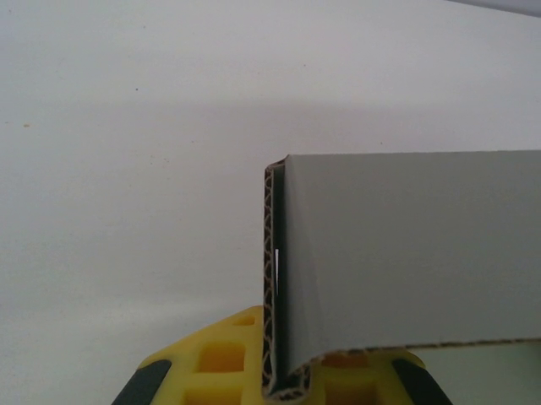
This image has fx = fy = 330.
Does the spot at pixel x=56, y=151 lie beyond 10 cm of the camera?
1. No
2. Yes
2
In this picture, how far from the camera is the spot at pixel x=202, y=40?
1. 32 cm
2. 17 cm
1
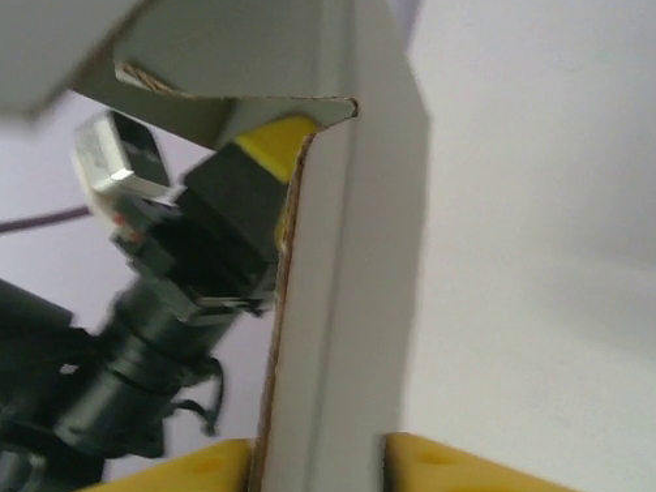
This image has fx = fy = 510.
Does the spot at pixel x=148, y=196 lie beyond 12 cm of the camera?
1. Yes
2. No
1
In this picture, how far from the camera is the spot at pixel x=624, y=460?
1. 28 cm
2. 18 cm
1
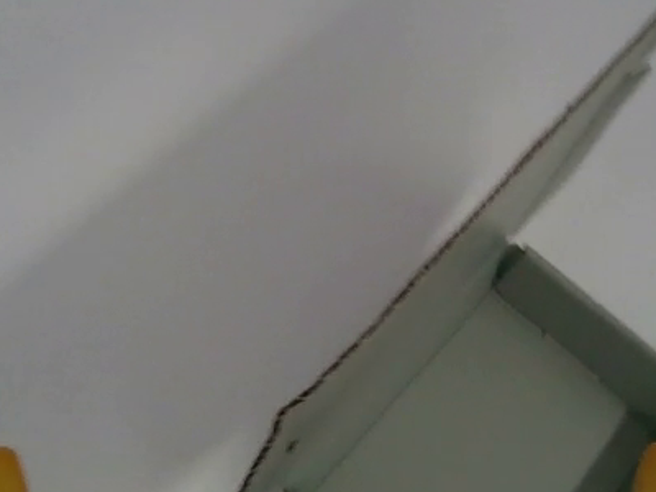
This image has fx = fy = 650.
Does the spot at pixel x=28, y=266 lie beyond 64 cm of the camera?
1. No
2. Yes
1
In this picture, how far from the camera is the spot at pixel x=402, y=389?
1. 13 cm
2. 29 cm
2
